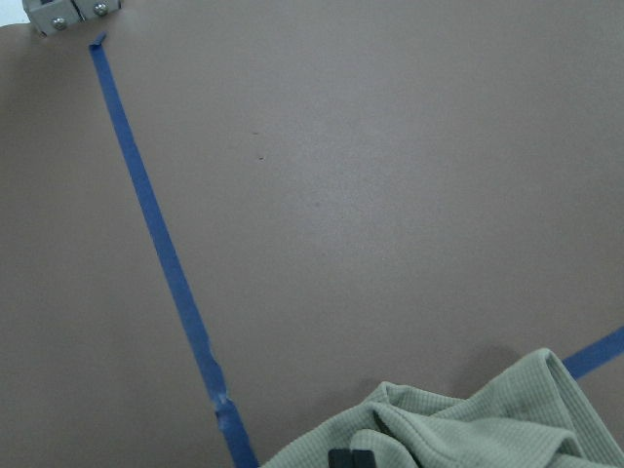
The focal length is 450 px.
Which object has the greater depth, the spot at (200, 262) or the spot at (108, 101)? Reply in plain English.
The spot at (108, 101), it's more distant.

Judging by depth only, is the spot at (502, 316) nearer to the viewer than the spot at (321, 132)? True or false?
True

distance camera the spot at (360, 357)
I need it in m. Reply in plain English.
I'd say 0.219 m.

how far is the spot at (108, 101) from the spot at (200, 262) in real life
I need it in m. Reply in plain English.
0.151 m

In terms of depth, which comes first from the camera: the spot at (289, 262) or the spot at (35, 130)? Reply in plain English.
The spot at (289, 262), I think.

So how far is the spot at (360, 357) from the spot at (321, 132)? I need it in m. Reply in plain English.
~0.146 m

